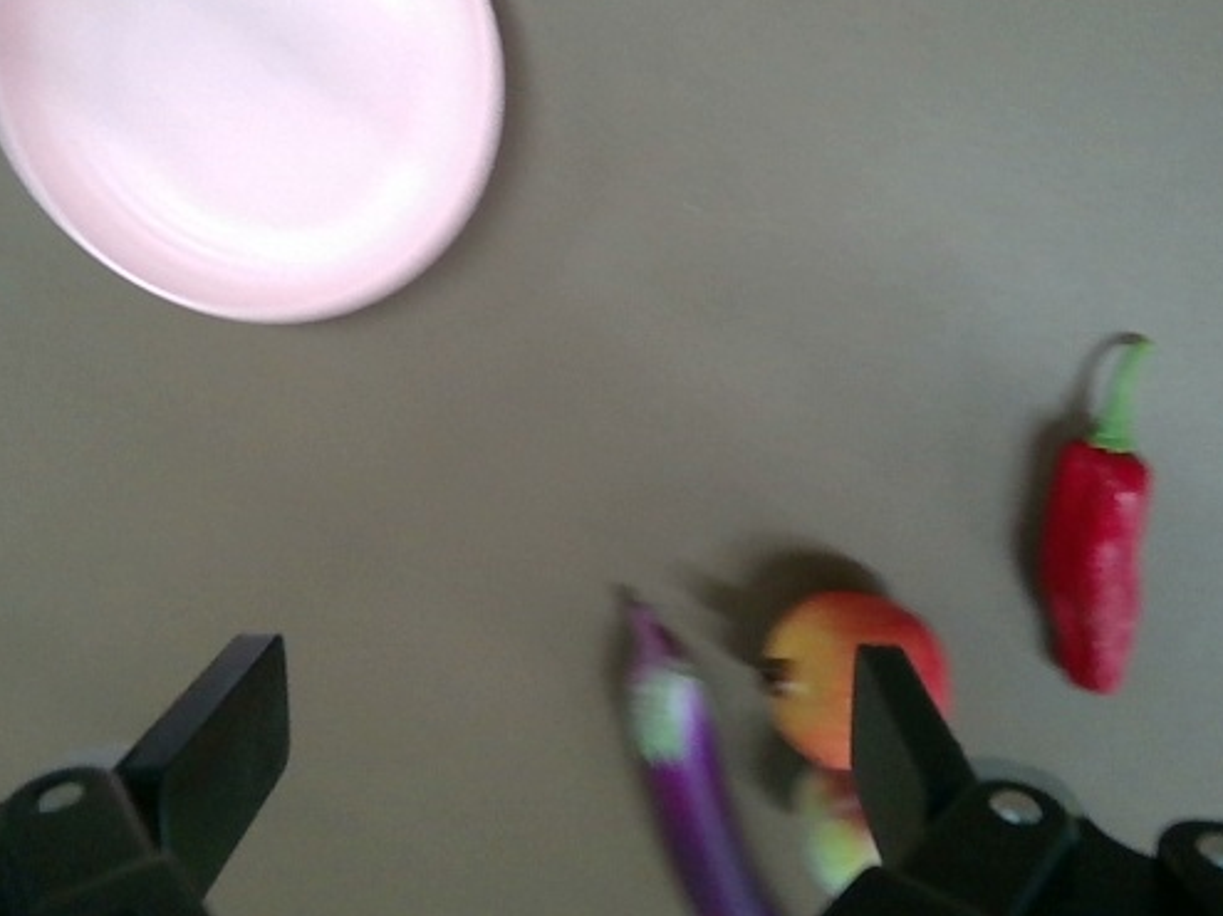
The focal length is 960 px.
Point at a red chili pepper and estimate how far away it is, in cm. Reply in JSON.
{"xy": [1100, 498], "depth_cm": 40.8}
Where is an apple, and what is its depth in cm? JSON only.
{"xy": [808, 657], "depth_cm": 41.2}
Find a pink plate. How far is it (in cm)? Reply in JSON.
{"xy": [236, 53], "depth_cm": 38.3}
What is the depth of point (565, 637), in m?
0.472
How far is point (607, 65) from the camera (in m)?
0.390
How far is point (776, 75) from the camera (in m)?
0.391
